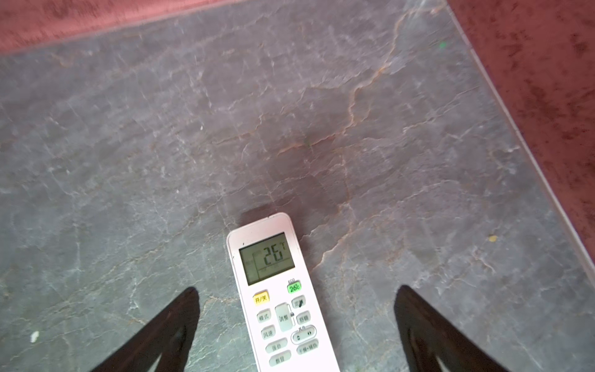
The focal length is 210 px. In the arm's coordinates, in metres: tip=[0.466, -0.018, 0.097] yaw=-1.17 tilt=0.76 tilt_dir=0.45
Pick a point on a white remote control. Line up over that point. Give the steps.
White remote control: at (290, 340)
Spot straight below the gripper: (296, 278)
Offset right in the picture ≈ -0.005 m
Offset up in the picture ≈ -0.040 m
Picture right, in the arm's axes = (cos(yaw), sin(yaw)) = (cos(-1.17), sin(-1.17)) = (0.390, -0.921)
Picture up, in the arm's axes = (-sin(yaw), cos(yaw)) = (0.921, 0.390)
Move = offset right × picture right + offset up × picture up = -0.005 × (0.390, -0.921) + (-0.040) × (0.921, 0.390) = (-0.039, -0.011) m
Target = tip + move = (0.466, -0.018) + (-0.039, -0.011) = (0.427, -0.029) m
Distance to move = √((-0.039)² + (-0.011)²) = 0.041 m
Lined up to begin with (within 0.02 m)? 0.041 ≥ 0.02, so no
